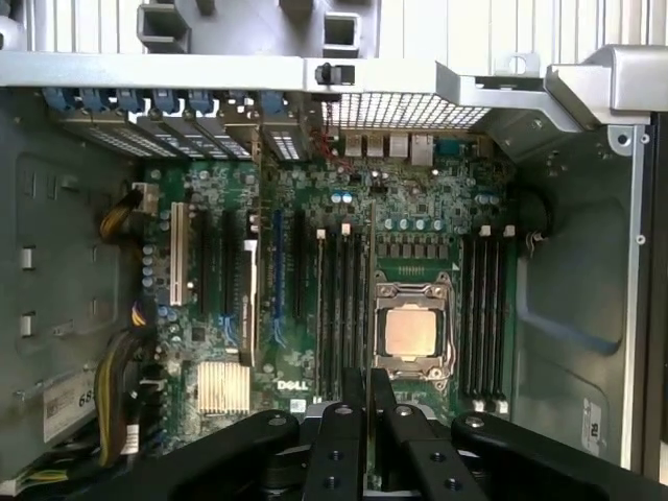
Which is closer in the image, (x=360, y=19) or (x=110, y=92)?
(x=110, y=92)

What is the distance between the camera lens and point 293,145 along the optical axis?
293mm

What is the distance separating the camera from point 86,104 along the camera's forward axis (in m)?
0.233

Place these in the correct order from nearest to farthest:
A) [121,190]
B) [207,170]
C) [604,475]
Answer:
[604,475] → [121,190] → [207,170]

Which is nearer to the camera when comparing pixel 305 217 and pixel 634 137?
pixel 634 137

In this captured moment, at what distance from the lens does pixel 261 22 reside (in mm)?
363

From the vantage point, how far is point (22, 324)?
0.751 ft

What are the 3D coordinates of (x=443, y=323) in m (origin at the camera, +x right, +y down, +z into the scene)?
(0.094, 0.058, 0.350)

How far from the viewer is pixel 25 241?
23.0 cm

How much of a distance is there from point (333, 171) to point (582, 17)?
198 millimetres

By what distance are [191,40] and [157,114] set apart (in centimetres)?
16.5

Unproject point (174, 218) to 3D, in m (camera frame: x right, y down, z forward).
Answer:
(-0.131, -0.030, 0.338)

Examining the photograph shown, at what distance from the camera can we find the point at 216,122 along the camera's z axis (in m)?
0.250

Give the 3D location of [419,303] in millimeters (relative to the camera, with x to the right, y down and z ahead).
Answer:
(73, 41, 348)

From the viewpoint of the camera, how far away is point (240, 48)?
0.364 m

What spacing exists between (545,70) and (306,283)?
229mm

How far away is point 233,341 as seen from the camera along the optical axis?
339 millimetres

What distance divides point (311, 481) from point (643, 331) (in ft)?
0.667

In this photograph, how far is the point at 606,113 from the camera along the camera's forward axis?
20.4 cm

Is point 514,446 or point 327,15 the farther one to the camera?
point 327,15

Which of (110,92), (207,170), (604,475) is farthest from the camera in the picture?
(207,170)

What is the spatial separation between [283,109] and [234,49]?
17.2cm

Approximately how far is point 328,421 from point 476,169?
0.300 m
